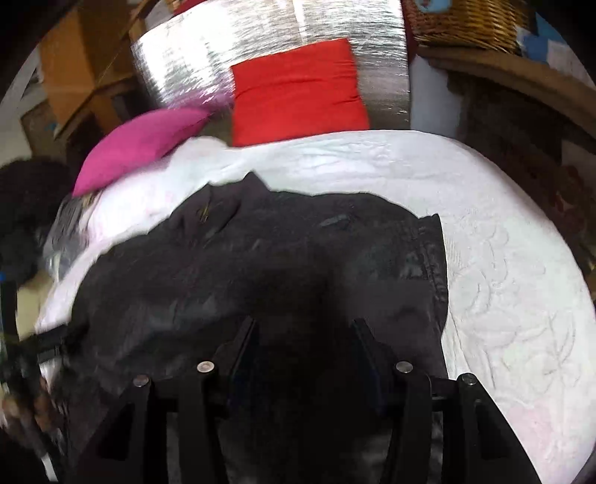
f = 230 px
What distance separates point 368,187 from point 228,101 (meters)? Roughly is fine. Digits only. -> 0.73
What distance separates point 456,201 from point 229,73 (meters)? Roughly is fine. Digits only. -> 0.83
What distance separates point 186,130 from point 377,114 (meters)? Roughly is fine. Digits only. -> 0.64
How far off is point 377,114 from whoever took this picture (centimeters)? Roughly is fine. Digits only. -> 66
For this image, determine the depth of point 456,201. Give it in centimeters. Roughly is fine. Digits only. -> 26
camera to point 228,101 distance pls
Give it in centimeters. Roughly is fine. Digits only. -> 68
